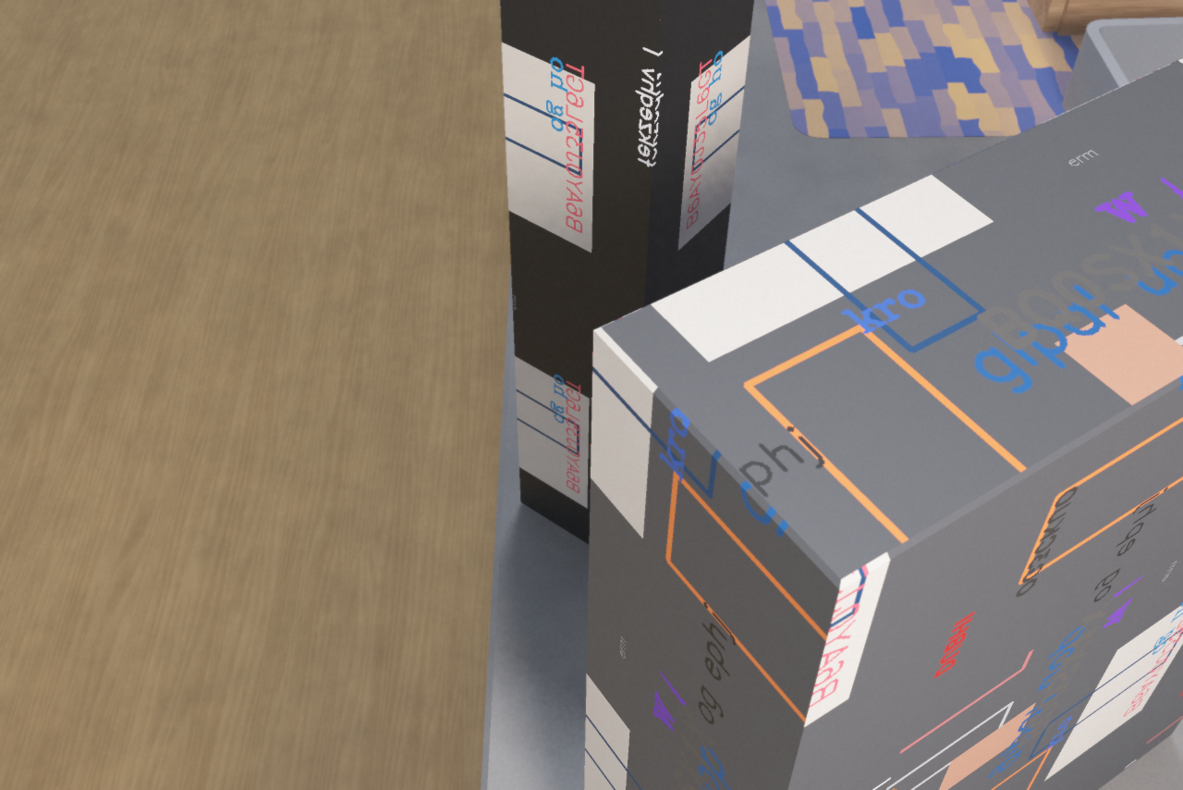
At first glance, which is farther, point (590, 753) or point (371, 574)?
point (371, 574)

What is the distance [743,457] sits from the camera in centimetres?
18.8

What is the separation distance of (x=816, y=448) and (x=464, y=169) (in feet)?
6.37

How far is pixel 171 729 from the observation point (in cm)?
143.0

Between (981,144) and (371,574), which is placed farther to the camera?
(371,574)

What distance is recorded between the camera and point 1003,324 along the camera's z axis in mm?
207

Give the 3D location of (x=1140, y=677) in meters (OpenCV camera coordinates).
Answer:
(0.129, 0.066, 0.315)

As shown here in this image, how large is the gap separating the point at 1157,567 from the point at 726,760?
0.313 ft

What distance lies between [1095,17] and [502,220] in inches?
55.88

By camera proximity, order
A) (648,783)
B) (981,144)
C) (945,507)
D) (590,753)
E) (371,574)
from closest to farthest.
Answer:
(945,507), (648,783), (590,753), (981,144), (371,574)

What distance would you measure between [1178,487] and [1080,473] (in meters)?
0.04

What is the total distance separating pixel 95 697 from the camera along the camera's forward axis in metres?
1.45

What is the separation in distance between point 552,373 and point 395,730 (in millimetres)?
1123

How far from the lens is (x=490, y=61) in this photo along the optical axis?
228.6 centimetres

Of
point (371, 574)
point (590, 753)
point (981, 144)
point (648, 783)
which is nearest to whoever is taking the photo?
point (648, 783)

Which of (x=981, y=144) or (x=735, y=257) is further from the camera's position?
(x=981, y=144)

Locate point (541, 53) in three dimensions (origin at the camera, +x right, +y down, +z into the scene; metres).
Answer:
(-0.012, -0.079, 0.311)

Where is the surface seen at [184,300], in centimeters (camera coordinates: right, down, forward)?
(-56.9, -13.2, 187.8)

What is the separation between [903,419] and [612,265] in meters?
0.16

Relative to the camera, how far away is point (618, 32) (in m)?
0.29

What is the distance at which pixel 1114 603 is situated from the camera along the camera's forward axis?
258 mm

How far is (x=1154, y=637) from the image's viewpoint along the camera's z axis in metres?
0.30

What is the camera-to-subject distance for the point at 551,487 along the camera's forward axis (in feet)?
1.40
